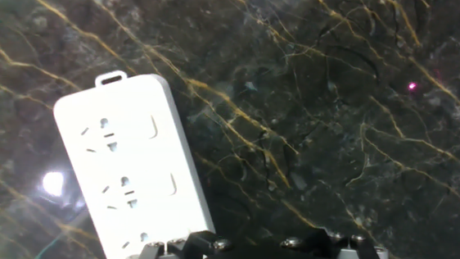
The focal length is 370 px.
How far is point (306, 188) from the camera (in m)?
0.29
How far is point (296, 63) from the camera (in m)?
0.28
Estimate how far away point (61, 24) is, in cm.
26.5
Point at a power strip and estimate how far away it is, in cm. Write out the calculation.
Pixel: (117, 118)
Edge pixels: (81, 188), (188, 149)
Size in pixels = √((188 − 81)² + (188 − 149)²) = 114 px
Physical size ≈ 7.5 cm
Depth = focal length × physical size / size in pixels = 370 × 7.5 / 114 = 24.3 cm
